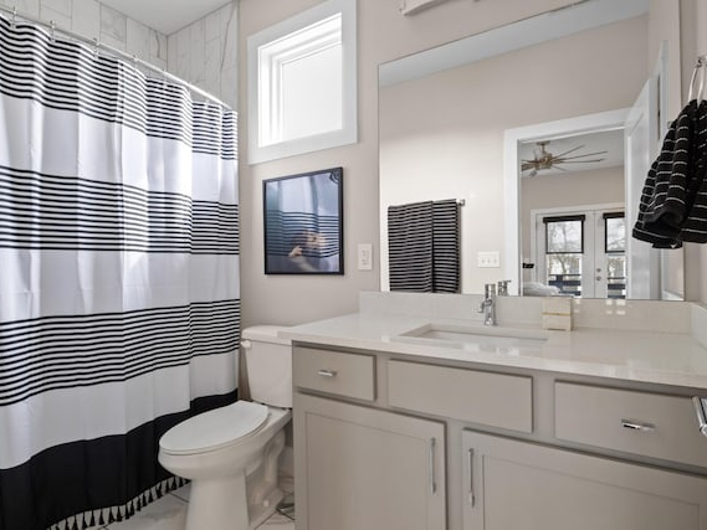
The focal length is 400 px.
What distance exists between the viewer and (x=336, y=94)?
2219mm

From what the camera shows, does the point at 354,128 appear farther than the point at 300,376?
Yes

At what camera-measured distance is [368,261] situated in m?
1.93

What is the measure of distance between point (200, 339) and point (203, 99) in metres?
1.49

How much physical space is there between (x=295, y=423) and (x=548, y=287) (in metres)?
1.08

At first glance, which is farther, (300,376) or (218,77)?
(218,77)

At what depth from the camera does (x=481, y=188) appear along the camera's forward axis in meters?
1.64

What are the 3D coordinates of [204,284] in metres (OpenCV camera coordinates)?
(-0.80, 0.11, 2.19)

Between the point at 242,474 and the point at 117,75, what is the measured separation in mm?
1838

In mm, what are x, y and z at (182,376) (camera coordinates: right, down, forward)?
(-861, 562, 2048)

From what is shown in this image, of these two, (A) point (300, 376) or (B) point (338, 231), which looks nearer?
(A) point (300, 376)

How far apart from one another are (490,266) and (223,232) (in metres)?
1.46

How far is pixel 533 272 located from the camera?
1.55 meters

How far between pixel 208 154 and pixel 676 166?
2.05m

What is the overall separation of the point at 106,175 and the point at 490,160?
64.4 inches

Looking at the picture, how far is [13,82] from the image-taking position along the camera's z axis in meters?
1.50

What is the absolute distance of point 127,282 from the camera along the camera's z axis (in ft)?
5.99

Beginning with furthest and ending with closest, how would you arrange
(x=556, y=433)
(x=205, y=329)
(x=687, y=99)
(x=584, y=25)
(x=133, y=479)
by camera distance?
(x=205, y=329) → (x=133, y=479) → (x=584, y=25) → (x=687, y=99) → (x=556, y=433)

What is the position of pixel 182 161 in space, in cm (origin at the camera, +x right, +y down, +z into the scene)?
(-87, -52, 207)

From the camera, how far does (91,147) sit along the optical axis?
5.66 ft

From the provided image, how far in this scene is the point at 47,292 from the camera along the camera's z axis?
1.60 m

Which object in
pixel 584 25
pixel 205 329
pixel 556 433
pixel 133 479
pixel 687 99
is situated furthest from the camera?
pixel 205 329

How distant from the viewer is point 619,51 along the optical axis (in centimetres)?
139
